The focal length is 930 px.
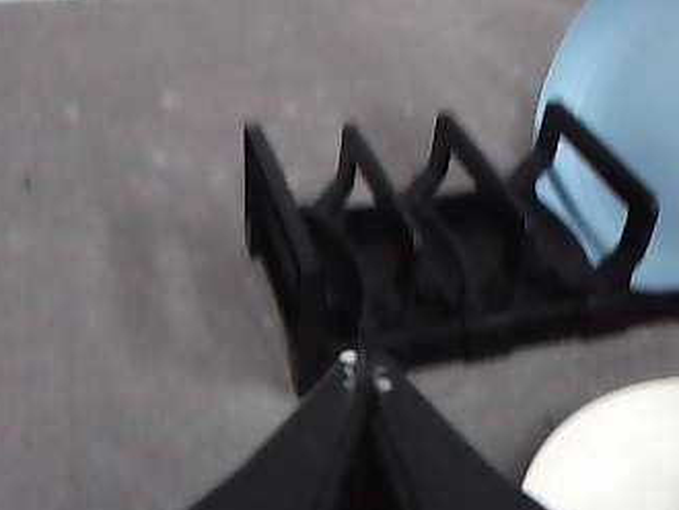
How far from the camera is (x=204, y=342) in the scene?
17.77 inches

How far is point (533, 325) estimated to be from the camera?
17.64 inches

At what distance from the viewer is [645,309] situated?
1.522 feet

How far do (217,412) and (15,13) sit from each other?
0.450m

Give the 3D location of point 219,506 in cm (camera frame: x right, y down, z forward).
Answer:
(-1.1, 2.4, 9.0)

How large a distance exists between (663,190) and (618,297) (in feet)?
0.222

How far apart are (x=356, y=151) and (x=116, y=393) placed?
161 millimetres

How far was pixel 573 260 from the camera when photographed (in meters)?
0.474

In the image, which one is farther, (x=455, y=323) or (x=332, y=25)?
(x=332, y=25)

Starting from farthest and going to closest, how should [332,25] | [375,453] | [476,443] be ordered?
[332,25]
[476,443]
[375,453]

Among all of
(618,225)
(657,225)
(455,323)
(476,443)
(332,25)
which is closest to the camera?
(476,443)

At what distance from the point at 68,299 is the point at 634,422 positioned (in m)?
0.275

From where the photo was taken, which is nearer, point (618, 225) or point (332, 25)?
point (618, 225)

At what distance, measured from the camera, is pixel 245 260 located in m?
0.502

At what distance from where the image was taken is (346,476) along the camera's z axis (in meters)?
0.105

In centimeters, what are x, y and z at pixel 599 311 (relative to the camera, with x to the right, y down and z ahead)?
(12.7, 2.7, 45.4)

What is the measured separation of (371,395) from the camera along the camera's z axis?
0.116 m

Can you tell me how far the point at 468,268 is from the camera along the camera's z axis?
1.517ft

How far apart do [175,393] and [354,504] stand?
1.065 feet

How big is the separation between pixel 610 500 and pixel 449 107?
332mm

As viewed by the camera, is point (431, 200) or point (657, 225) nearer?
point (657, 225)

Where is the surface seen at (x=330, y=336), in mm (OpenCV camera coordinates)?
(-4, 36, 419)

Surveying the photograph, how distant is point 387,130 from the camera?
613 mm
